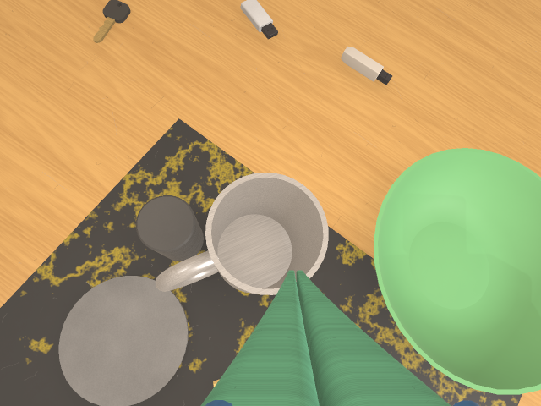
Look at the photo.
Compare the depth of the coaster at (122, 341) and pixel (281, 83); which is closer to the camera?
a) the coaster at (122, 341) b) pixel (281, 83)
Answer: a) the coaster at (122, 341)
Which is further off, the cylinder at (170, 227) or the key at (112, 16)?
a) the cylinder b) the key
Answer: b) the key
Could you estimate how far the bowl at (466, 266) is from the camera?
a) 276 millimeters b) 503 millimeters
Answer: a) 276 millimeters
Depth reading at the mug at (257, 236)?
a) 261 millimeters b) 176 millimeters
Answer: a) 261 millimeters
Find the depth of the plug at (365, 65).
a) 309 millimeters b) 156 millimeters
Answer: a) 309 millimeters
